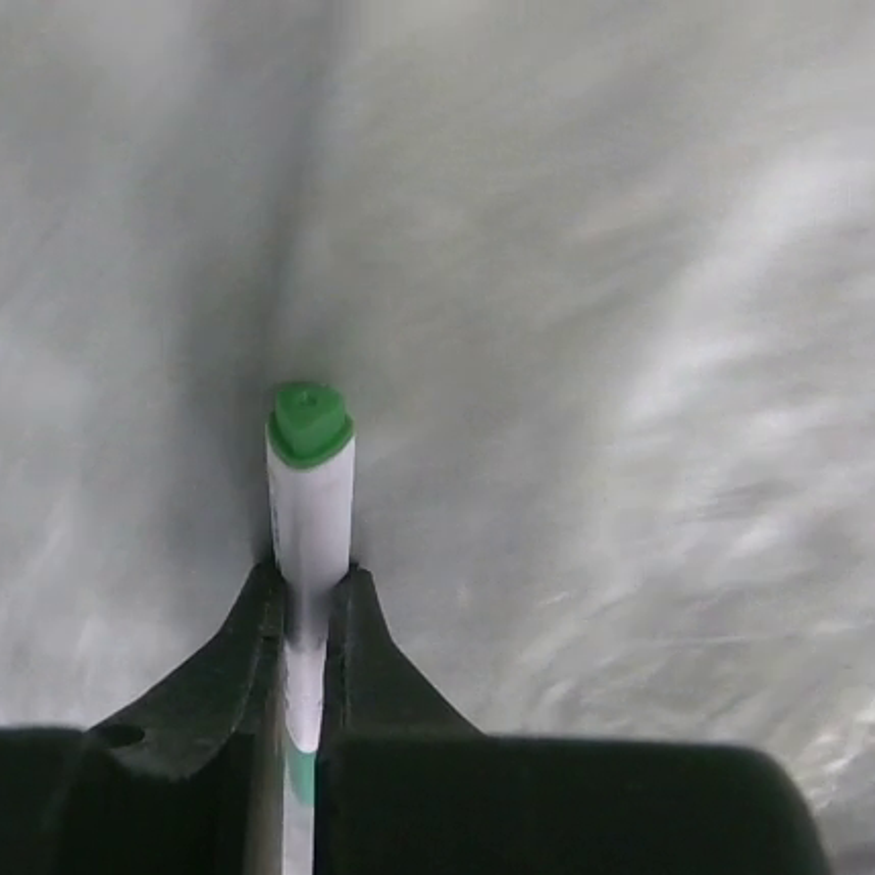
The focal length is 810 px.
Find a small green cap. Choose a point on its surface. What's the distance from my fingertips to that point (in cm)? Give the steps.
Where the fingertips would meet: pixel (312, 585), depth ≈ 14.9 cm
Small green cap: pixel (311, 427), depth ≈ 11.2 cm
Ahead = object depth - fingertip depth = 11.2 - 14.9 = -3.7 cm
Right of the fingertips ≈ 0.1 cm
Down from the fingertips ≈ -2.7 cm
Total distance = √(ahead² + right² + down²) = √((-3.7)² + 0.1² + (-2.7)²) = 4.6 cm
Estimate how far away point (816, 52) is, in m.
0.090
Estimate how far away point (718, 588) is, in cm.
16.1
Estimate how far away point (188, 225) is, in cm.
10.0
